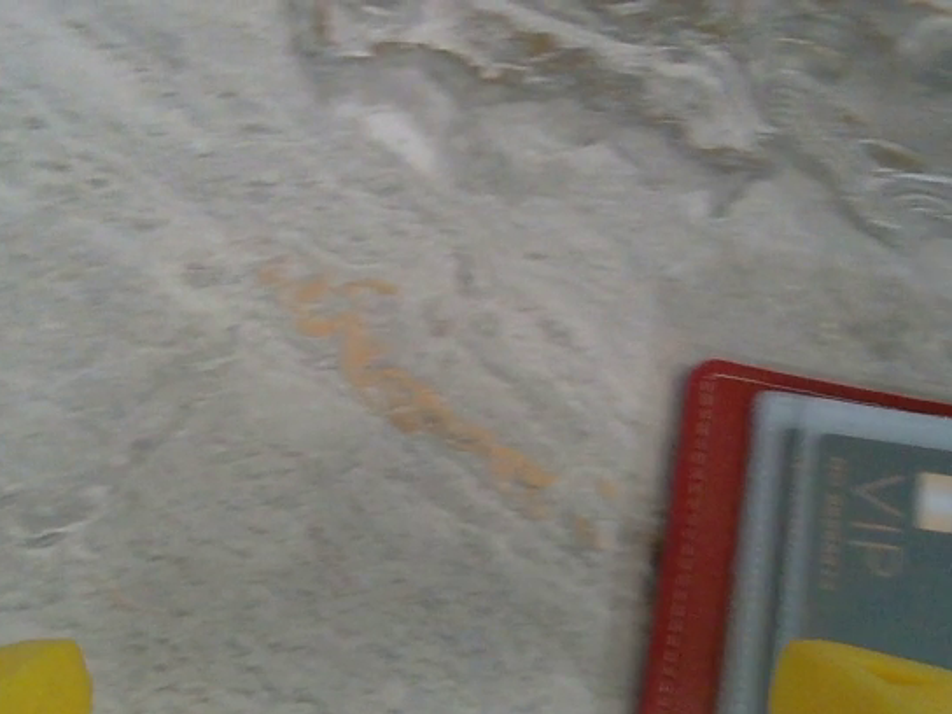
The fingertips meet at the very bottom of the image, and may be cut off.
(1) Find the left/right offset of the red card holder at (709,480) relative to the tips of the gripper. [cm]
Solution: 5.7 cm right
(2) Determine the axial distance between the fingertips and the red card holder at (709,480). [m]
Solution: 0.052 m
